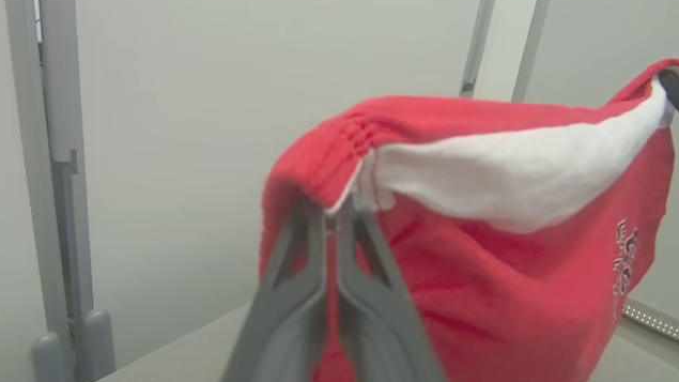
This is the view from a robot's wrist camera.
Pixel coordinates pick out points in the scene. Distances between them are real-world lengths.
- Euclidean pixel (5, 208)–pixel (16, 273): 9.2 centimetres
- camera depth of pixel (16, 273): 66.1 centimetres
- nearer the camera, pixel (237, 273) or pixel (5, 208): Pixel (5, 208)
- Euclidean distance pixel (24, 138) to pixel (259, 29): 38.5 centimetres
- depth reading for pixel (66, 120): 64.6 centimetres
